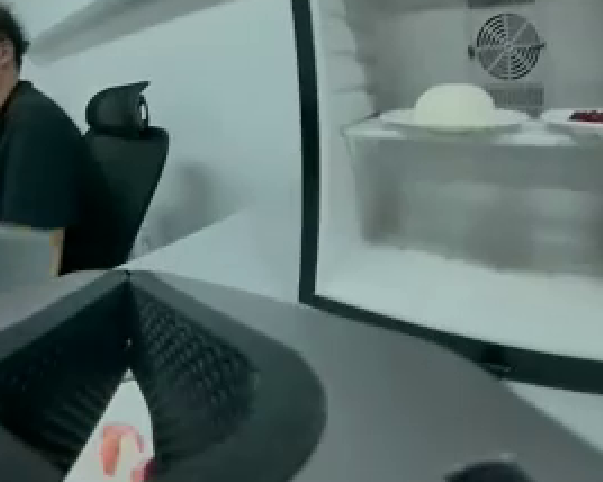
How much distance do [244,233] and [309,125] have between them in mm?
399

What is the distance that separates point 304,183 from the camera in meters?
0.382

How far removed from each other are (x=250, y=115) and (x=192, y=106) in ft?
0.891

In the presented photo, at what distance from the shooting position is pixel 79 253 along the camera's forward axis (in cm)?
66.4

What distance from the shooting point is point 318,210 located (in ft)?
1.270

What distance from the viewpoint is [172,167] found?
1.311 metres

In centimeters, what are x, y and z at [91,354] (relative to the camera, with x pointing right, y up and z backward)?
(-5.4, -3.6, -8.7)

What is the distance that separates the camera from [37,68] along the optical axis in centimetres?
170.1

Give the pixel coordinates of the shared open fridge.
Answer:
(478, 300)

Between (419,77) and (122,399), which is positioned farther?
(419,77)

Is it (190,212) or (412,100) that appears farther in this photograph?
(190,212)

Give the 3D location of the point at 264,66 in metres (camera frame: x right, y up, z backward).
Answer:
(-0.080, 0.510, -0.950)

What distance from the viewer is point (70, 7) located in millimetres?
1065

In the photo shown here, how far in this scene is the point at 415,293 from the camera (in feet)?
1.377

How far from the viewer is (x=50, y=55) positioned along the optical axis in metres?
1.543

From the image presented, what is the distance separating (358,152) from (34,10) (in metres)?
2.112

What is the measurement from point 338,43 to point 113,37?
4.658 ft

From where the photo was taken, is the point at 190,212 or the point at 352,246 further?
the point at 190,212
